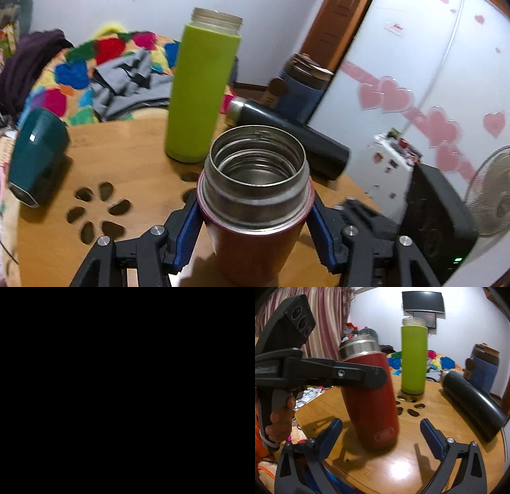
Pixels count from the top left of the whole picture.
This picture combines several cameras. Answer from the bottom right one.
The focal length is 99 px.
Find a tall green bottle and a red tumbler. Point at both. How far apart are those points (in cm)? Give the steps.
Tall green bottle: at (413, 357), depth: about 19.5 cm
Red tumbler: at (371, 398), depth: about 9.1 cm
Difference in the image plane: about 11.5 cm
Depth difference = 19.5 - 9.1 = 10.4 cm
Straight-line distance = sqrt(difference in the image plane^2 + depth difference^2) = sqrt(11.5^2 + 10.4^2) = 15.5 cm
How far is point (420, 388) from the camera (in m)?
0.23
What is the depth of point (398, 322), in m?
1.51
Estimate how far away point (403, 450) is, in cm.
11.8
